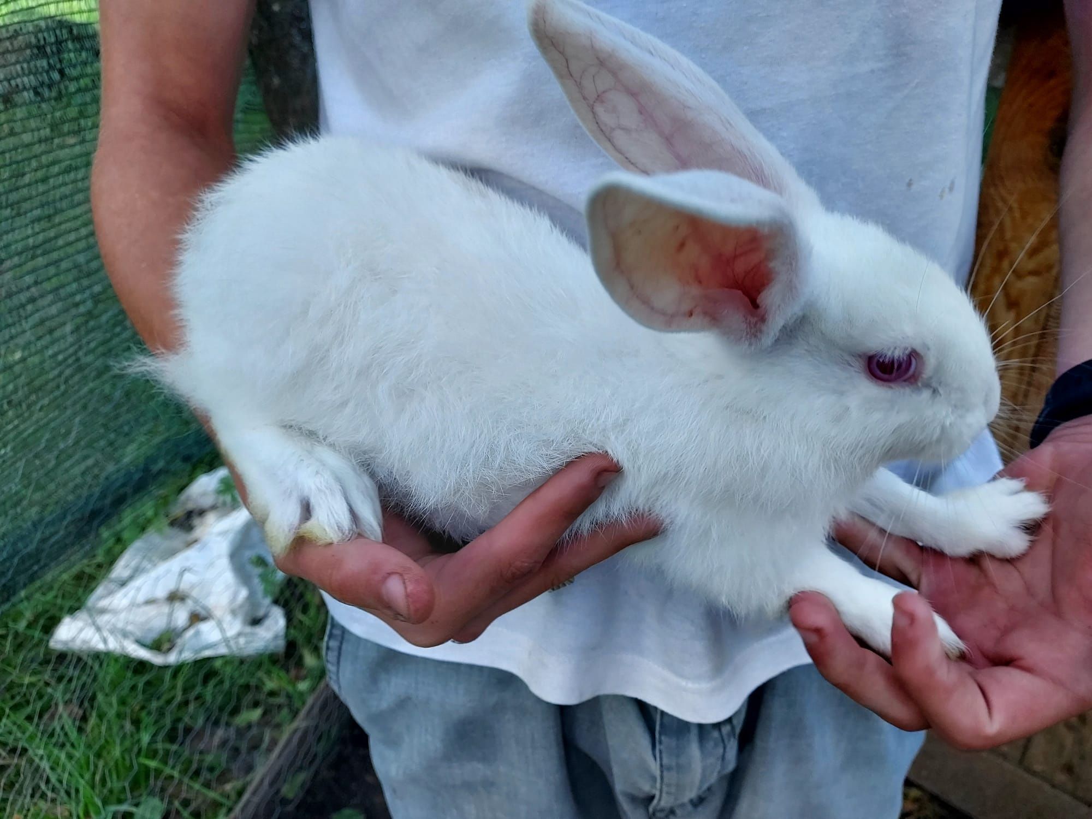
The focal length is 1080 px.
distance to the point at (x=532, y=84) minus distance to the point at (x=624, y=285): 10.4 cm
distance to the white plastic bag near (x=184, y=587) minus distance to the point at (x=326, y=161): 39.7 cm
camera depth of the point at (x=1091, y=494): 47.3 cm
the point at (x=532, y=84) to the white plastic bag near (x=184, y=587) dist: 56.6 cm
estimated 3D distance, the point at (x=326, y=161) to the point at (x=1091, y=494): 36.8 cm
